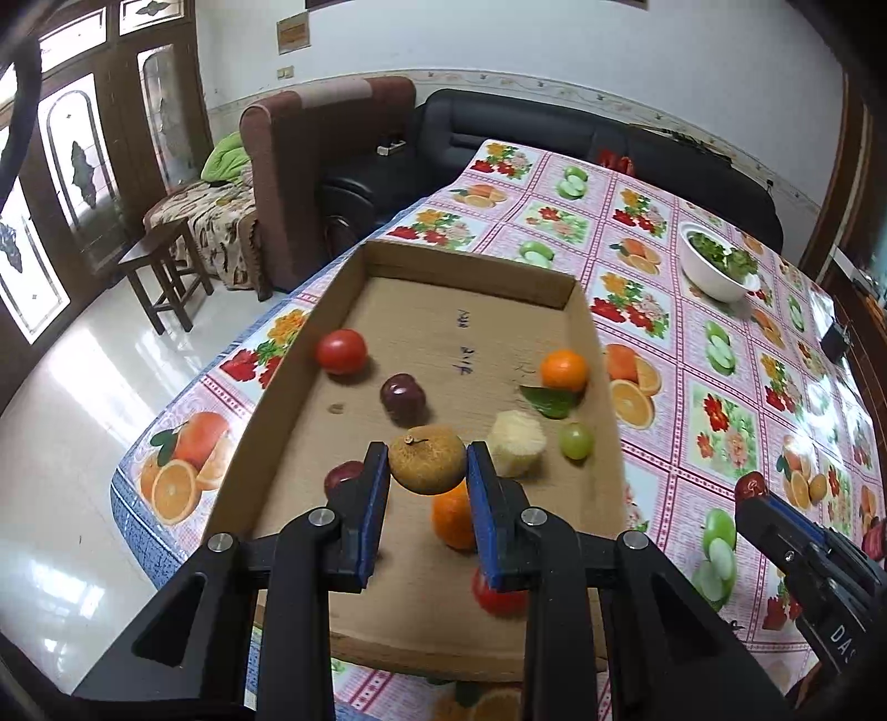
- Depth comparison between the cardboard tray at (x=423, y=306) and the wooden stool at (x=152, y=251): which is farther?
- It's the wooden stool.
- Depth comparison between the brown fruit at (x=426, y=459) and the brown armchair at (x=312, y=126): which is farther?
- It's the brown armchair.
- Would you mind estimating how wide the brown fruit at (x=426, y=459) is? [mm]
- 26 millimeters, roughly.
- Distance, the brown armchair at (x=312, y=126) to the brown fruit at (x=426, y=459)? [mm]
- The distance is about 1398 millimeters.
